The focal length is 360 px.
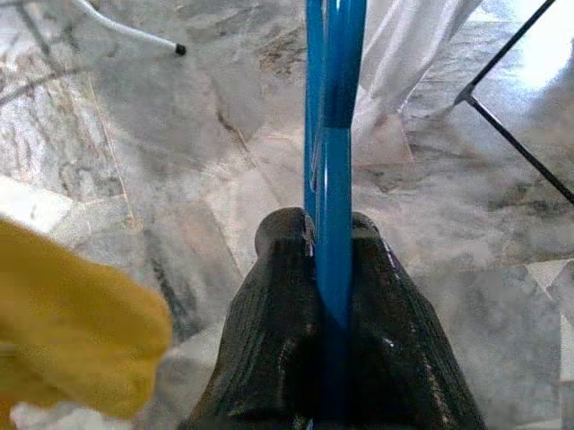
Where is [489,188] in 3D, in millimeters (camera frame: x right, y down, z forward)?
(528, -62, 942)

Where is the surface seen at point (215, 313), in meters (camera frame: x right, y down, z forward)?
(-0.141, 0.202, 0.728)

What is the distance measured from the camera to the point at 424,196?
0.91 m

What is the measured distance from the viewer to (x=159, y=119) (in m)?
0.94

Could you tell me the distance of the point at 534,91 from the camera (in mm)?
1143

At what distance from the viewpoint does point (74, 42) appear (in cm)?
104.2

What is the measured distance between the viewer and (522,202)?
0.93 m

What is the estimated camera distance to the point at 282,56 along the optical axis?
3.580 feet

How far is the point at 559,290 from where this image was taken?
32.99 inches

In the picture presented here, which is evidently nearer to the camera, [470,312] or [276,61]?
[470,312]

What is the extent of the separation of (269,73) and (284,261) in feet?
3.50

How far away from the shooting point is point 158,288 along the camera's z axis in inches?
28.97

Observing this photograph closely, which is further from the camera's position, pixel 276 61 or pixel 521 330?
pixel 276 61

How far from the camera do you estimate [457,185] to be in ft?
3.06

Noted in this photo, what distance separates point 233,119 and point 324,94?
3.069 ft

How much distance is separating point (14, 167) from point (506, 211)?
1.19m

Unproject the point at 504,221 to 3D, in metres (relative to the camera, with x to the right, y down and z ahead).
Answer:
(0.544, 0.023, 0.903)

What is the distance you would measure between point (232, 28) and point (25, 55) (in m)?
0.58

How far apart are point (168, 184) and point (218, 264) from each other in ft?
0.77

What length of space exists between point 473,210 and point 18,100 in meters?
1.19
